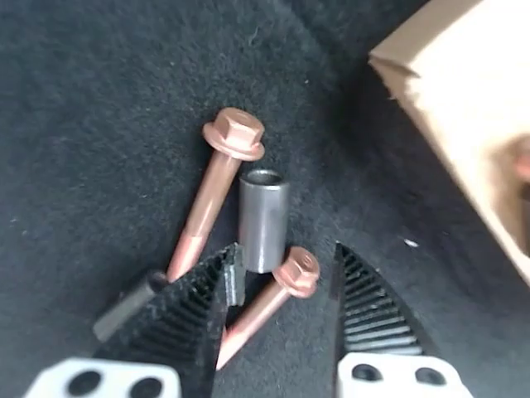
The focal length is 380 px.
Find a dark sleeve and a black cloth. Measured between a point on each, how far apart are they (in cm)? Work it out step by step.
Dark sleeve: at (263, 219), depth: about 13.9 cm
Black cloth: at (100, 108), depth: about 13.8 cm
Gap in the image plane: about 7.2 cm
Depth gap = 13.9 - 13.8 = 0.1 cm
Straight-line distance = sqrt(gap in the image plane^2 + depth gap^2) = sqrt(7.2^2 + 0.1^2) = 7.2 cm
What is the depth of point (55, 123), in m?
0.14
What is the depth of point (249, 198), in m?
0.14
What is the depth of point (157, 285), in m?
0.15
